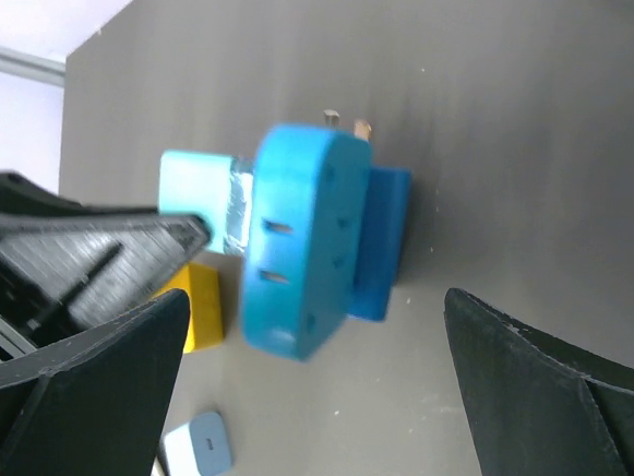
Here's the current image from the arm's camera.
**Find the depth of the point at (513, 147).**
Roughly 176 millimeters.

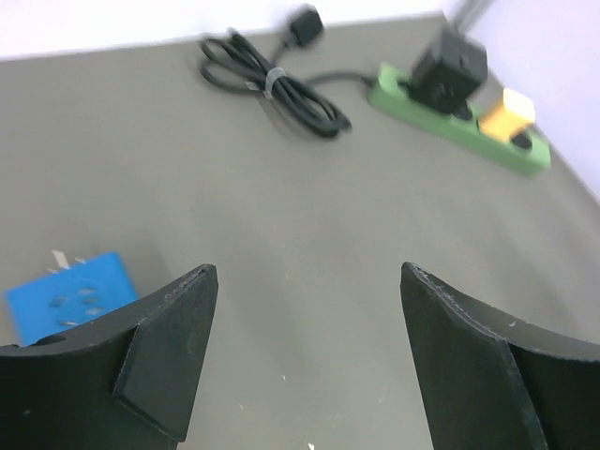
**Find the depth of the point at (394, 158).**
Roughly 416 millimeters.

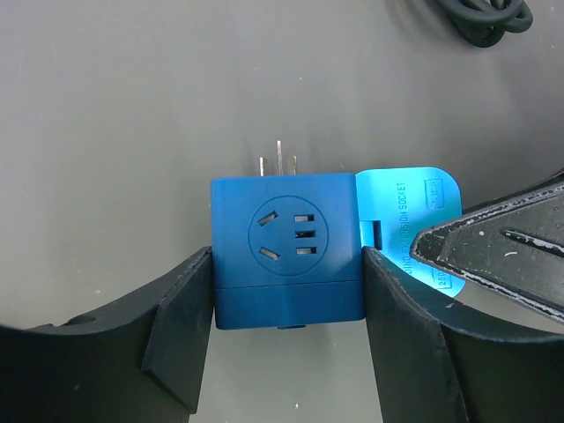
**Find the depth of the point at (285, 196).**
Roughly 135 millimeters.

